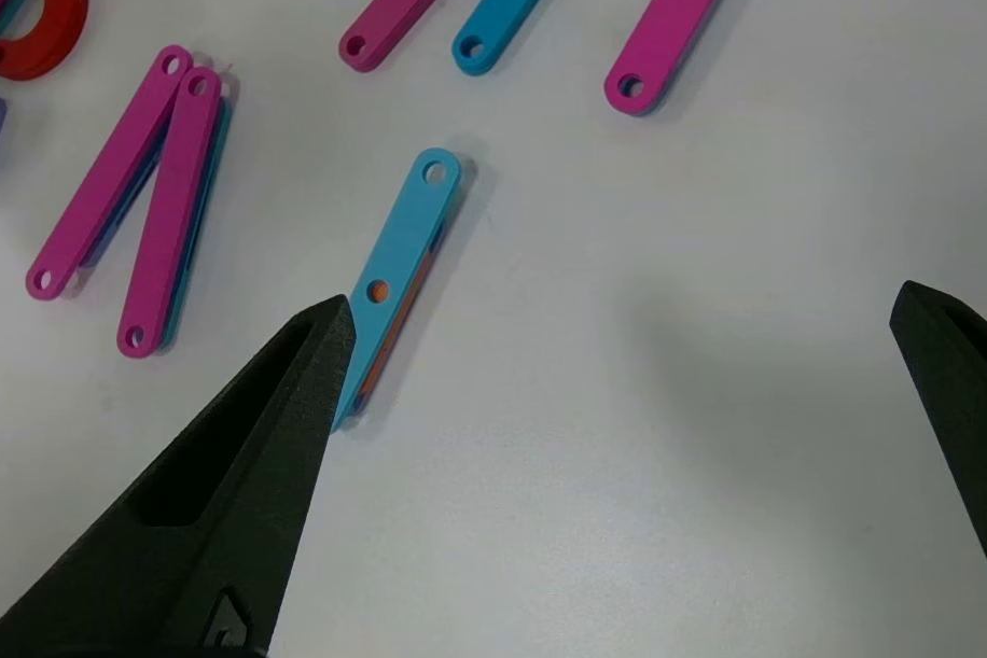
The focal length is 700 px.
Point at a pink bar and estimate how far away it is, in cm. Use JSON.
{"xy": [83, 221], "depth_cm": 31.0}
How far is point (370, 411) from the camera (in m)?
0.272
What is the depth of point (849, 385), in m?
0.230
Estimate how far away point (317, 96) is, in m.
0.301
